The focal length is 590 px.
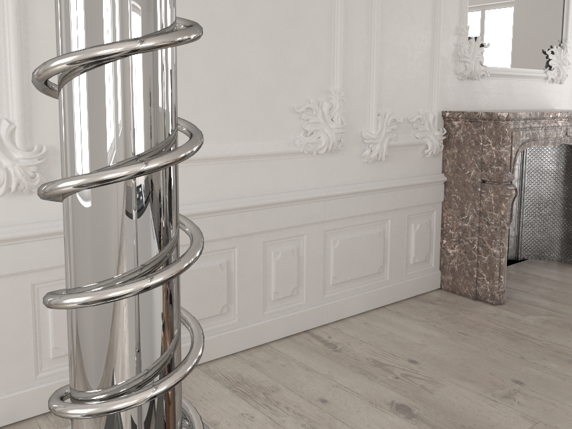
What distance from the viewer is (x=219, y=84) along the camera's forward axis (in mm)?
2827

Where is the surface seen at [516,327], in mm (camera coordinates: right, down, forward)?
(1346, 657, 3500)

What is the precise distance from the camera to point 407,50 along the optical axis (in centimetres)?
363

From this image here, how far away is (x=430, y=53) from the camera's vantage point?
377cm

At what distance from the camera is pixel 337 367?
2.98 meters

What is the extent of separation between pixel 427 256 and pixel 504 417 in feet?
5.26

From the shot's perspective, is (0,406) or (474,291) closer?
(0,406)

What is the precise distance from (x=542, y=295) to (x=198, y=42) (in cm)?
289

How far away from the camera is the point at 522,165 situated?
15.7 ft

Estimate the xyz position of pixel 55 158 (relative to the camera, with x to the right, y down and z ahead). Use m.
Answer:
(-0.94, -0.23, 2.41)

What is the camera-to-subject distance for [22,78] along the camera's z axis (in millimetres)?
2250

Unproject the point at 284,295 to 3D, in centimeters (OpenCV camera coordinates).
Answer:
(-1, 44, 328)

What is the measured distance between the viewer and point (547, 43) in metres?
4.66

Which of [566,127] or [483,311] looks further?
[566,127]

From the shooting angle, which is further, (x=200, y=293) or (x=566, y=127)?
(x=566, y=127)

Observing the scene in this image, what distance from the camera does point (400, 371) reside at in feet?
9.69

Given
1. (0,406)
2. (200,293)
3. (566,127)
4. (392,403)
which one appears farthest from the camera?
(566,127)

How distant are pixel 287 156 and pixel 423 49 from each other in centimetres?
129

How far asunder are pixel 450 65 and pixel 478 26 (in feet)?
1.39

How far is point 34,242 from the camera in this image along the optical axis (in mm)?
2389

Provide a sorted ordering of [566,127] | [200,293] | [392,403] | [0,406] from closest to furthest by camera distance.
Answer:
[0,406] < [392,403] < [200,293] < [566,127]

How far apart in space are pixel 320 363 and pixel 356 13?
1936mm

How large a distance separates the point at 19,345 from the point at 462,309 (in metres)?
2.59
